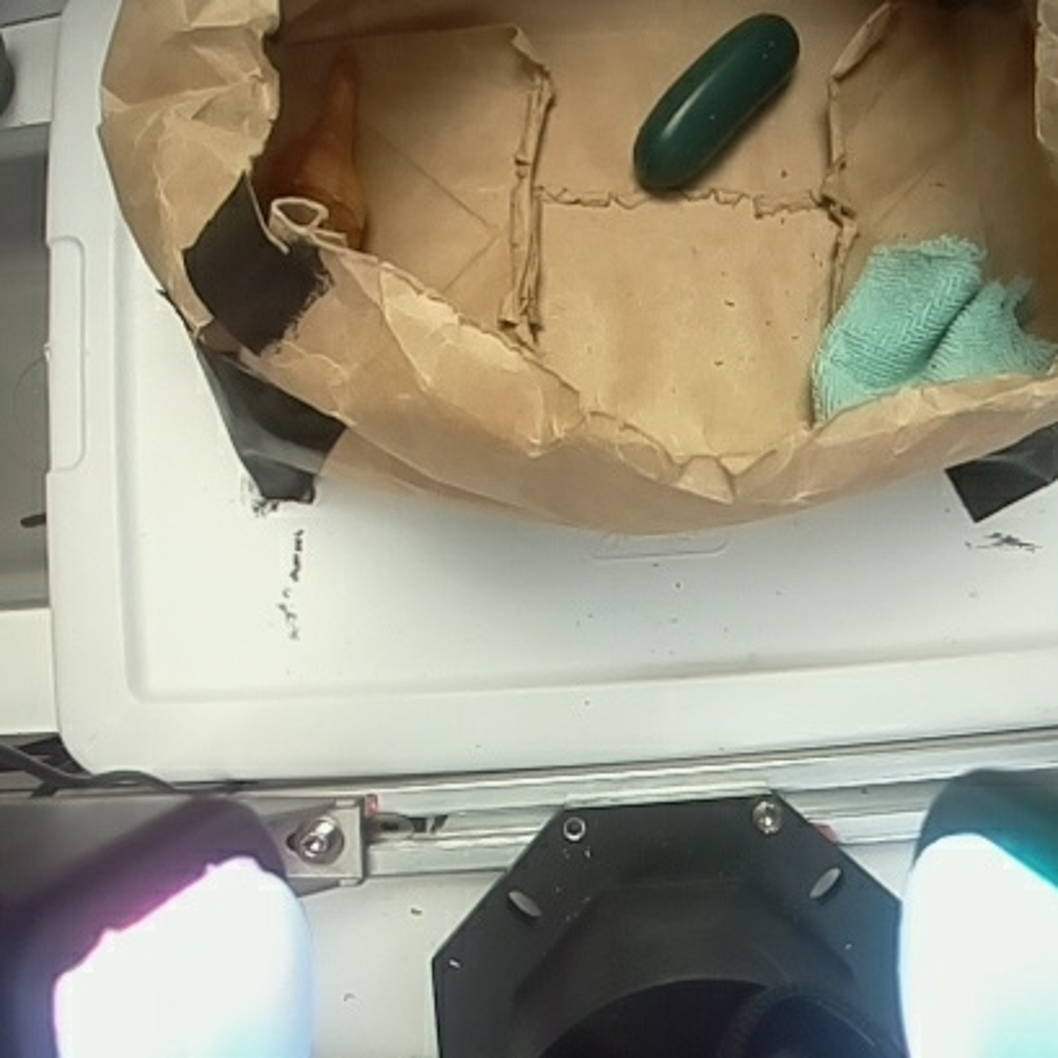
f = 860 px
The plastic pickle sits 274mm from the camera.
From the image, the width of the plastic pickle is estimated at 28mm.
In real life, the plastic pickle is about 73mm long.
